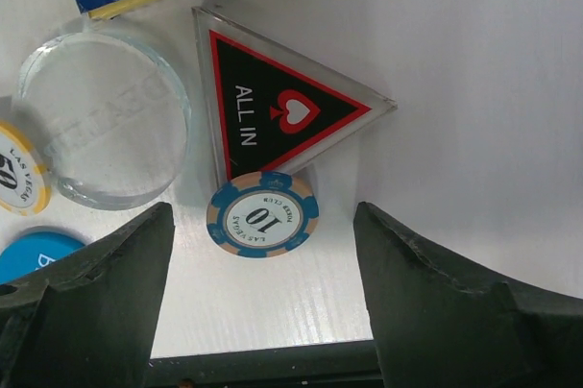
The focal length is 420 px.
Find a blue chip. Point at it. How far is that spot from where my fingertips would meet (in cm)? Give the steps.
Where the fingertips would meet: pixel (264, 209), depth: about 14.9 cm
Blue chip: pixel (263, 207), depth: about 14.0 cm
Ahead = object depth - fingertip depth = 14.0 - 14.9 = -0.9 cm
Right of the fingertips: about 0.0 cm
Down from the fingertips: about -0.2 cm
Total distance = sqrt(ahead^2 + right^2 + down^2) = sqrt((-0.9)^2 + 0.0^2 + (-0.2)^2) = 0.9 cm
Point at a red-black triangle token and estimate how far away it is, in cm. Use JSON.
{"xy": [286, 109], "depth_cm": 13.5}
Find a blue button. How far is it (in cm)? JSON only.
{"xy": [39, 248], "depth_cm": 16.7}
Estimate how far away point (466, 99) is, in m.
0.134
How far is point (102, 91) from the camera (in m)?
0.142
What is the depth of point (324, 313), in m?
0.169
